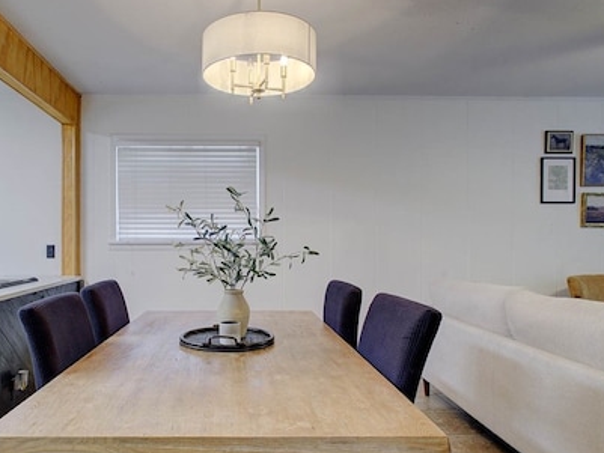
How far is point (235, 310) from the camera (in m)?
1.771
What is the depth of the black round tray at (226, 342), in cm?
178.0
